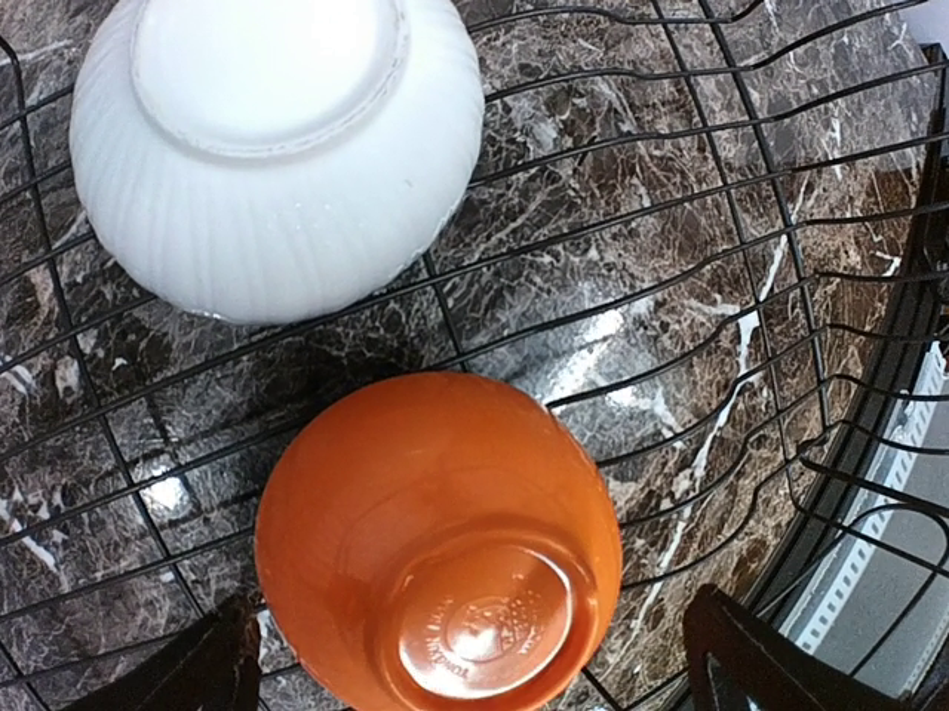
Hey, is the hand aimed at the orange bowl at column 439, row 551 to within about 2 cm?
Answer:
yes
